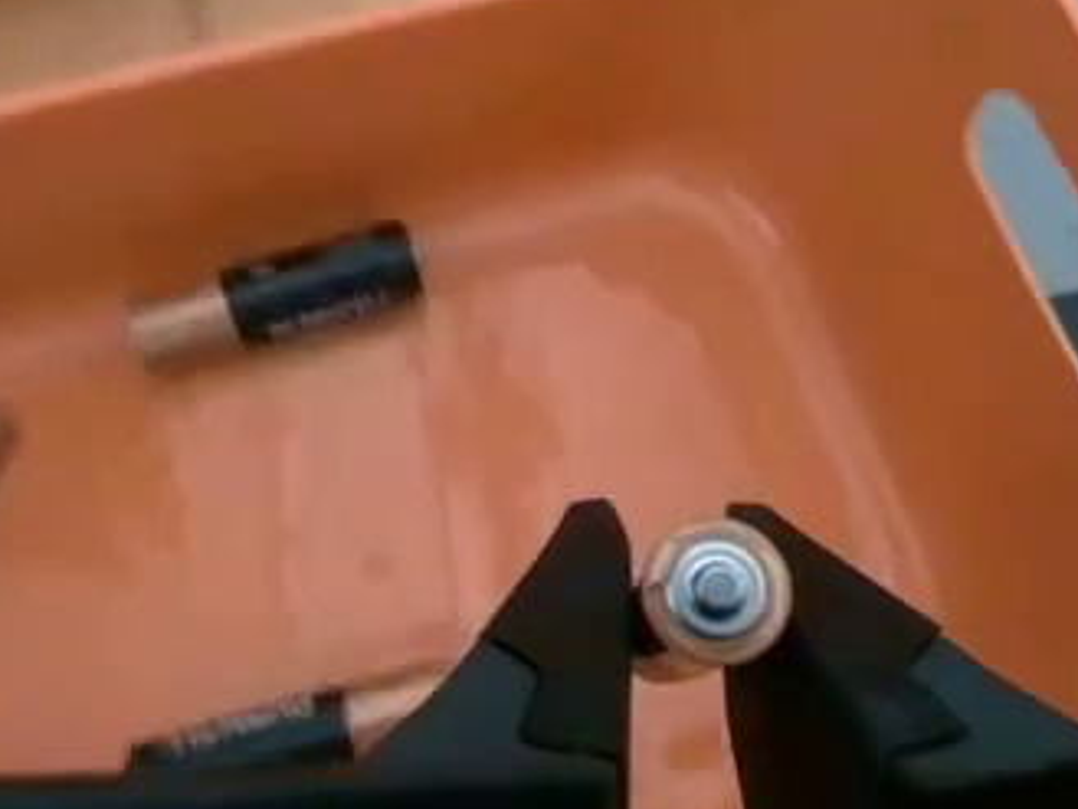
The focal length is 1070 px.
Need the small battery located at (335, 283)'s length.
The physical length of the small battery located at (335, 283) comes to roughly 0.048 m.
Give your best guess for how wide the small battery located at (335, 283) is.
Measured across, the small battery located at (335, 283) comes to 0.013 m.
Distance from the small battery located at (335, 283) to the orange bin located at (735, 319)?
The actual distance between the orange bin located at (735, 319) and the small battery located at (335, 283) is close to 0.068 m.
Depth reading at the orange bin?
Relative to the camera, the orange bin sits at a depth of 0.185 m.
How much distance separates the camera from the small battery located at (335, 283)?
The small battery located at (335, 283) sits 0.175 m from the camera.
